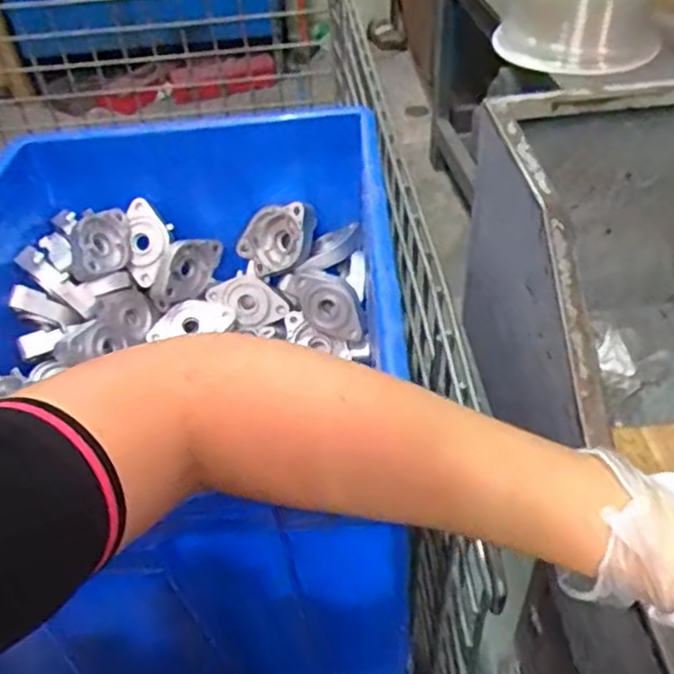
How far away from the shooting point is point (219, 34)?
112.3cm

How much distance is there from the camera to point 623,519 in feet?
0.964

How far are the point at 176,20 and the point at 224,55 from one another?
0.359ft

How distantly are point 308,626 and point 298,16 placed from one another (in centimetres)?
96.0

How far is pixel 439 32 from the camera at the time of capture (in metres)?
2.090

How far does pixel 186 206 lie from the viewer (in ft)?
2.755

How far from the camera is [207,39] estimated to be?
3.689 feet

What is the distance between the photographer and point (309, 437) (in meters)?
0.309

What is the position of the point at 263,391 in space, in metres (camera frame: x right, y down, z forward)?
(-0.033, 0.024, 0.312)

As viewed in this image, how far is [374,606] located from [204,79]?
98.2 centimetres

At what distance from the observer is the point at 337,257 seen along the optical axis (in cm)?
81.9

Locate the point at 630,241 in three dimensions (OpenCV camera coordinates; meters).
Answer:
(0.294, -0.095, 0.701)

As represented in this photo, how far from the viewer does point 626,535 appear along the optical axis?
292mm

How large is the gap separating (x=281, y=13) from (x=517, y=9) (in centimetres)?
54.0

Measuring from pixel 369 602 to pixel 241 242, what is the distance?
1.555 feet

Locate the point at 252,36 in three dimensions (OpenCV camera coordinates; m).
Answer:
(-0.138, -0.493, 1.147)

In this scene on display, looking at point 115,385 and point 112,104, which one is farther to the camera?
point 112,104

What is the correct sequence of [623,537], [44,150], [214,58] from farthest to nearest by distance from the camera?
1. [214,58]
2. [44,150]
3. [623,537]

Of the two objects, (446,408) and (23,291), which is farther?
(23,291)

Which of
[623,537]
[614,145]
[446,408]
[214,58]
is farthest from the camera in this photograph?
[214,58]

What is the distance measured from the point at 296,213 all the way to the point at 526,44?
847mm

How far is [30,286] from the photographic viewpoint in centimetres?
69.3

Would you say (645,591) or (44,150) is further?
(44,150)
